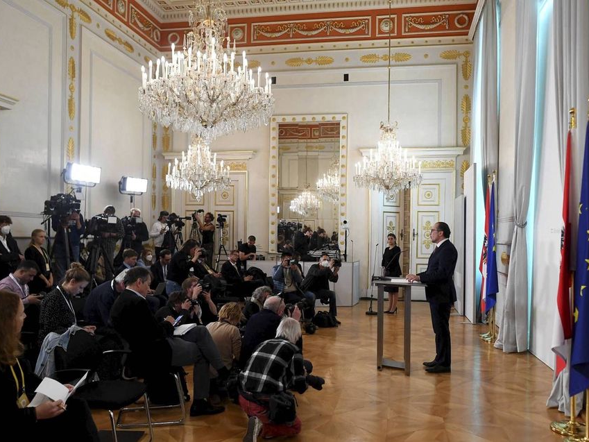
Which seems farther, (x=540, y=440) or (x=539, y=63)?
(x=539, y=63)

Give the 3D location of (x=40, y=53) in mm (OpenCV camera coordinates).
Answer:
(-4235, -2789, 8527)

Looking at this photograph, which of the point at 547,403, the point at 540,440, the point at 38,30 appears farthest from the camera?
the point at 38,30

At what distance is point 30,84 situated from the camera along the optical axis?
8.31 m

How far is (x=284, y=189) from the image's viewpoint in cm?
1209

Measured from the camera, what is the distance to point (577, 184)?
3.76 m

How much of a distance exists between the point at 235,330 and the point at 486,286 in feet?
13.8

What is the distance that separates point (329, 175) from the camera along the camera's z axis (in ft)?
39.0

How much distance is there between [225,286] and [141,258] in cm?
331

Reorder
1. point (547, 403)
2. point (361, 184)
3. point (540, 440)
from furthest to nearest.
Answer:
1. point (361, 184)
2. point (547, 403)
3. point (540, 440)

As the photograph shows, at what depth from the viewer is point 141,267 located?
13.9 ft

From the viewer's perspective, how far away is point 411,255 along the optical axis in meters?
11.6

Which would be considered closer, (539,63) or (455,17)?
(539,63)

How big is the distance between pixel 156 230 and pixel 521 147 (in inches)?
303

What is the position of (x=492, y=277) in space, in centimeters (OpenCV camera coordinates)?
(281, 81, 719)

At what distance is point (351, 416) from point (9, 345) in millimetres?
2731

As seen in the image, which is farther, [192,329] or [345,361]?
[345,361]

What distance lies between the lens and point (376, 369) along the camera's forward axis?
5.68m

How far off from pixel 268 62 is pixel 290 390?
9.41 meters

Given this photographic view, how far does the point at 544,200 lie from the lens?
6059 millimetres

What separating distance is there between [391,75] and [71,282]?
31.2 ft

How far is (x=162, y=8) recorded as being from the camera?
1226 centimetres

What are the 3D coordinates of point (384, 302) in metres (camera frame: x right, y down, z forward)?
(2.00, 1.82, 11.24)
